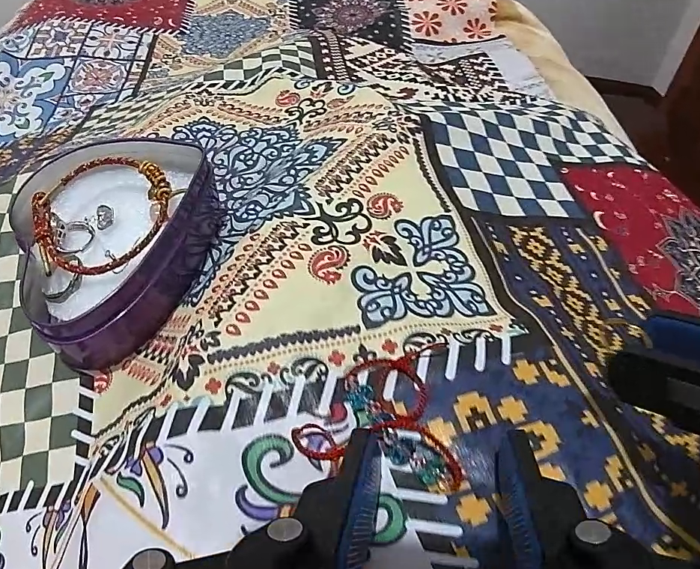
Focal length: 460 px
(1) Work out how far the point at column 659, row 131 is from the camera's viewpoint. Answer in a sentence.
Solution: By my estimate, the point at column 659, row 131 is 1.565 metres from the camera.
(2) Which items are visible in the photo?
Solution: A patterned cloth, a purple heart-shaped container, a red and gold bracelet, rings, red beaded jewelry and black gripper jaws are visible.
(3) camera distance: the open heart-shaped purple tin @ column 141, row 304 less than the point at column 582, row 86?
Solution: yes
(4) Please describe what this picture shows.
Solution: The picture shows a gripper positioned above a patchwork-patterned cloth, on which there are red beaded jewelry and an open purple heart-shaped container holding a bracelet and rings.
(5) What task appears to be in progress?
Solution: The gripper appears to be picking up jewelry, possibly to place it in a container.
